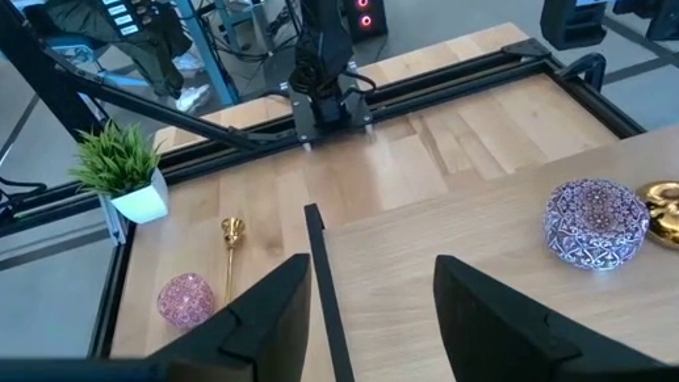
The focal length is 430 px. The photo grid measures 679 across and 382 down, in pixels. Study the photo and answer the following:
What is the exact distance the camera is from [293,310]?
81 millimetres

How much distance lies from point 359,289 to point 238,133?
445 mm

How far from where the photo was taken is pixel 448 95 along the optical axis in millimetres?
716

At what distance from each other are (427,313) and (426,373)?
4.4 cm

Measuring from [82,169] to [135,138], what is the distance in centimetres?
8.7

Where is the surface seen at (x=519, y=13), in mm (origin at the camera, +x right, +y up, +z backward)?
(1076, 1061, -2568)

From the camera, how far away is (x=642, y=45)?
6.800 ft

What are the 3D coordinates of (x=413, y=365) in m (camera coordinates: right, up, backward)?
(0.049, -0.116, -0.281)

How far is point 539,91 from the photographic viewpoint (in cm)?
68.5

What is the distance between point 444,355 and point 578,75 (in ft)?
1.874

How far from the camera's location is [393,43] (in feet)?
8.654

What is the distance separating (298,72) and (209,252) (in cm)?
29.9

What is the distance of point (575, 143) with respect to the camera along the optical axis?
588 millimetres

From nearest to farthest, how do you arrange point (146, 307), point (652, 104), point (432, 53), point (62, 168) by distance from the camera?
point (146, 307), point (432, 53), point (652, 104), point (62, 168)

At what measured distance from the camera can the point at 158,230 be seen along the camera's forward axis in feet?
2.153

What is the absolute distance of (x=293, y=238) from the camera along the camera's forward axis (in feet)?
1.910

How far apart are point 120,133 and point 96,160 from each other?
0.051m

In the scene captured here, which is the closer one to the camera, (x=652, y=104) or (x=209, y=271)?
(x=209, y=271)

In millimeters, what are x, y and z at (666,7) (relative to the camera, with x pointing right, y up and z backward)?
(192, 108, -252)

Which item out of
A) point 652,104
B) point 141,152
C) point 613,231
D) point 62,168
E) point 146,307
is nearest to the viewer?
point 613,231

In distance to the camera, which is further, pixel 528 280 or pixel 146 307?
pixel 146 307

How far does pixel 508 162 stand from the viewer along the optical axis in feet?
1.945

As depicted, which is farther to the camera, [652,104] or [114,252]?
[652,104]
